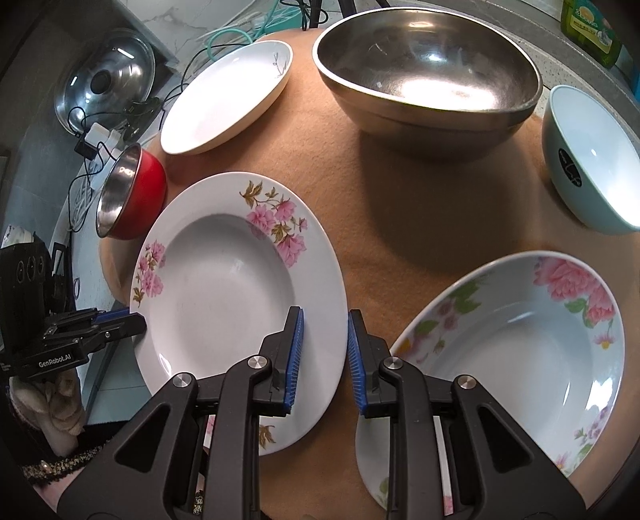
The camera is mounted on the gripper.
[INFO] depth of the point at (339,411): 129 mm
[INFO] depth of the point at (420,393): 62 mm
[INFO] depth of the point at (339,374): 110 mm
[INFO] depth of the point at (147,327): 168 mm
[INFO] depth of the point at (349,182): 162 mm
